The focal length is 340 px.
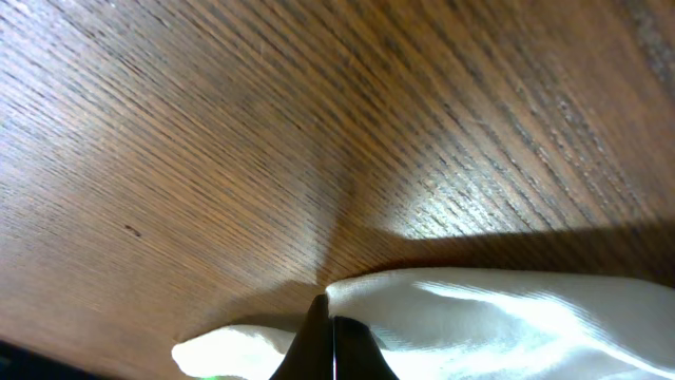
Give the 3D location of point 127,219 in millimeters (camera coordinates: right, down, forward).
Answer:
(-55, 7, 89)

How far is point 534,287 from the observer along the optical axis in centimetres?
7.2

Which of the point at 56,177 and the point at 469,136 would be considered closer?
the point at 469,136

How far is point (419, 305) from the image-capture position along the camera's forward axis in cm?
8.5

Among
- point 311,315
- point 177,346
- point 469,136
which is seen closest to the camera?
point 469,136

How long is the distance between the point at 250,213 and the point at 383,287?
1.43 inches

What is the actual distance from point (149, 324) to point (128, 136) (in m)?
0.105

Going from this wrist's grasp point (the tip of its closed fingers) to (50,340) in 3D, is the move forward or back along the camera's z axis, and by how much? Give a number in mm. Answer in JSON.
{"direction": "forward", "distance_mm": 92}

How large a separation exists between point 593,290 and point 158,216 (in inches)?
3.94

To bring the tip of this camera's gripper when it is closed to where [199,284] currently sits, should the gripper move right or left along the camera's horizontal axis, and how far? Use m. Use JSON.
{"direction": "left", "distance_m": 0.043}

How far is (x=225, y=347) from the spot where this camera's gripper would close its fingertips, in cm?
6.7

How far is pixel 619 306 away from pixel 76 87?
11.4cm

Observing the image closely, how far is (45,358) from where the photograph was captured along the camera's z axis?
0.221 meters

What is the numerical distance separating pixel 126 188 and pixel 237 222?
0.090ft

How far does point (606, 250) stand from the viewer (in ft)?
0.216

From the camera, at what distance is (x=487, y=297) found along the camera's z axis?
75 mm

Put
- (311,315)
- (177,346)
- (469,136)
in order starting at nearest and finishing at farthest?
1. (469,136)
2. (311,315)
3. (177,346)

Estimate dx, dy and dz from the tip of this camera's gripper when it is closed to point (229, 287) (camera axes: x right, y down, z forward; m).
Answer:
(-0.033, -0.004, 0.009)

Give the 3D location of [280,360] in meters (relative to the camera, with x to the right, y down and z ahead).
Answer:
(-0.022, 0.062, 0.125)

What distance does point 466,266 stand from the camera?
7.7 cm

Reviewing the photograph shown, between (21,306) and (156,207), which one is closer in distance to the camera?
(156,207)

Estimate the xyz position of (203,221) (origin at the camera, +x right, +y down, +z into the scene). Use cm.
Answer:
(-3.3, 0.7, 8.3)

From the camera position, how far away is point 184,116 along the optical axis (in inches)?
2.44

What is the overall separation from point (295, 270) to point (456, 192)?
4.8 cm

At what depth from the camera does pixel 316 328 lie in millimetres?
72

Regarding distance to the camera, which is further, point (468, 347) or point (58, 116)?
point (468, 347)

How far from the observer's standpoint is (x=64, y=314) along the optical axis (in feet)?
0.495
